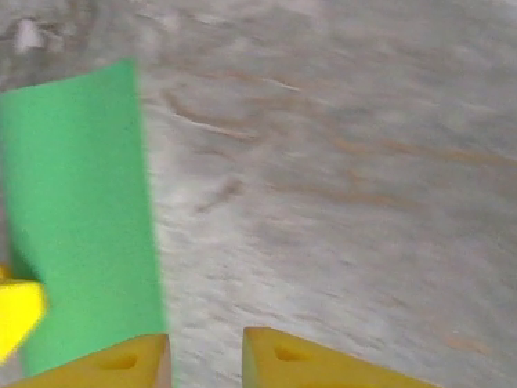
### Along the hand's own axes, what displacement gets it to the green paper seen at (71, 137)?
left by 6.2 centimeters, down by 3.1 centimeters and forward by 16.6 centimeters

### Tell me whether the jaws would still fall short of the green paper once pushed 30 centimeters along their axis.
no

